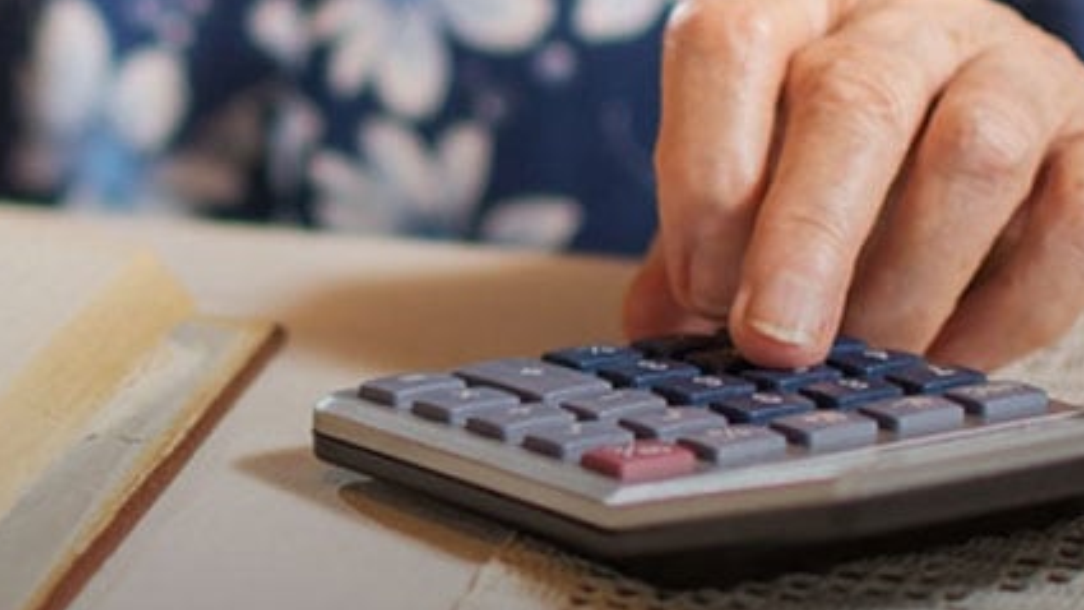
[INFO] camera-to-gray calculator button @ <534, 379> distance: 19.6 inches
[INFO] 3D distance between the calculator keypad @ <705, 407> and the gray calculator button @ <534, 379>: 1.2 inches
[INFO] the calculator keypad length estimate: 4.0 inches
